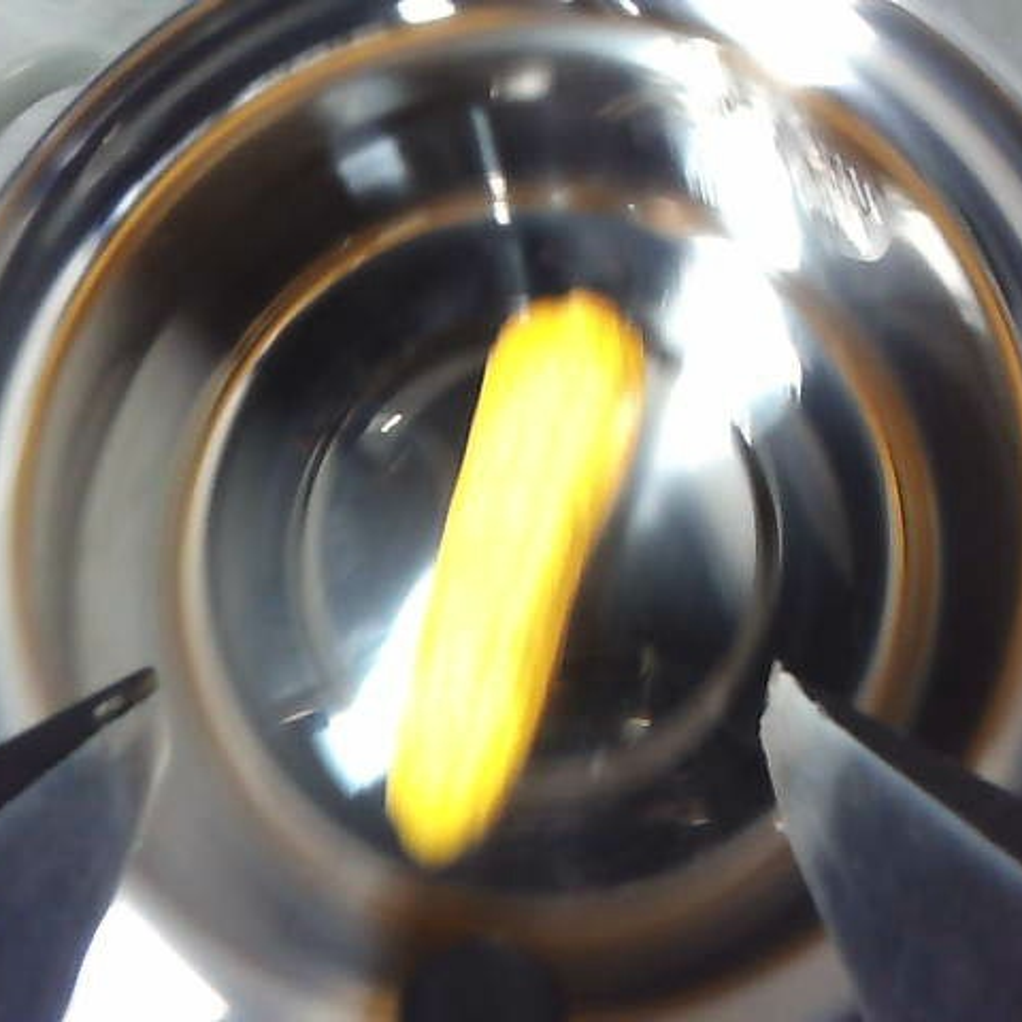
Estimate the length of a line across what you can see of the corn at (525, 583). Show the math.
True size ≈ 3.3 cm
Edge pixels: (437, 560), (573, 596)
Size in pixels = √((573 - 437)² + (596 - 560)²) = 141 px
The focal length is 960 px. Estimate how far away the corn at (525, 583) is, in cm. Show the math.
Distance from the camera = focal length × true size / size in pixels = 960 × 3.3 / 141 = 22.5 cm
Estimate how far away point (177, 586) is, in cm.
27.4
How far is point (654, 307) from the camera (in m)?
0.271
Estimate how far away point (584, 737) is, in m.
0.273
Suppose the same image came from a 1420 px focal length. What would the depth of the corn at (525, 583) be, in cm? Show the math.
Distance from the camera = focal length × true size / size in pixels = 1420 × 3.3 / 141 = 33.2 cm
